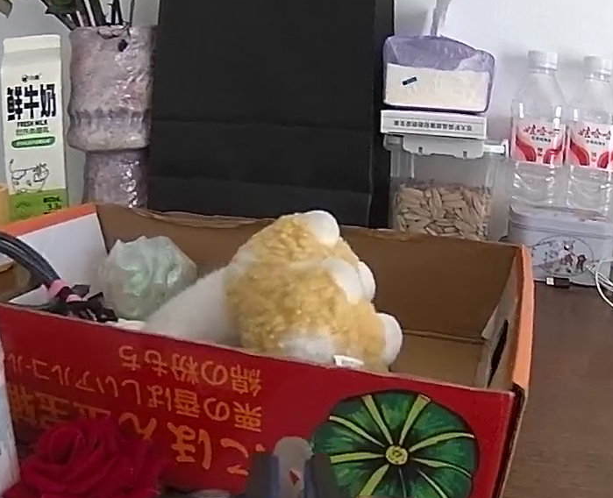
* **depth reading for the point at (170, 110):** 709 millimetres
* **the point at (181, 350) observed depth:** 230 millimetres
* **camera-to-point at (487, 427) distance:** 200 millimetres
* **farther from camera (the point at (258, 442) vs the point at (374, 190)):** The point at (374, 190)
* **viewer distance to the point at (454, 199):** 625 millimetres
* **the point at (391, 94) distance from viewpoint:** 602 millimetres
